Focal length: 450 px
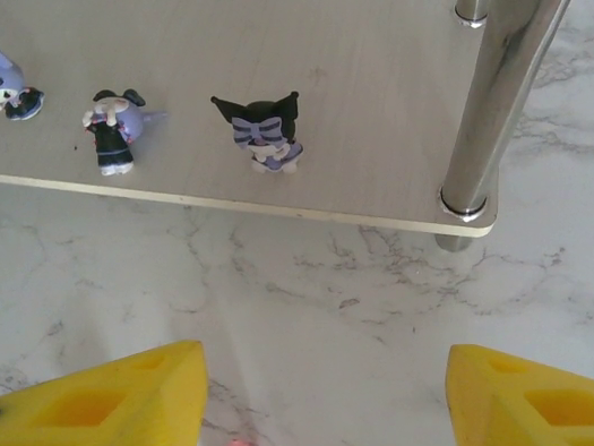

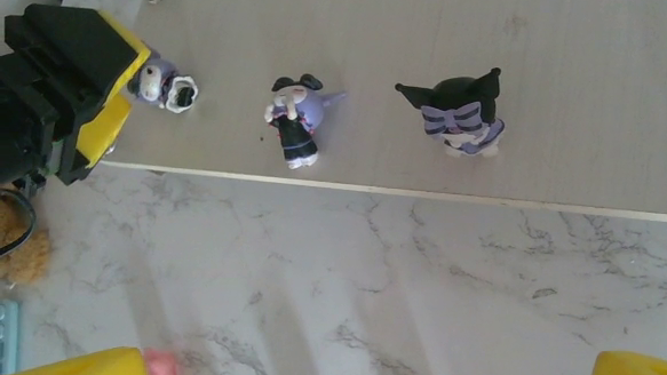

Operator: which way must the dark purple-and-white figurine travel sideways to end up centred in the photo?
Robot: Right
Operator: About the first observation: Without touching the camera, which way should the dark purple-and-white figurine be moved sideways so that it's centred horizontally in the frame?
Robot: Right
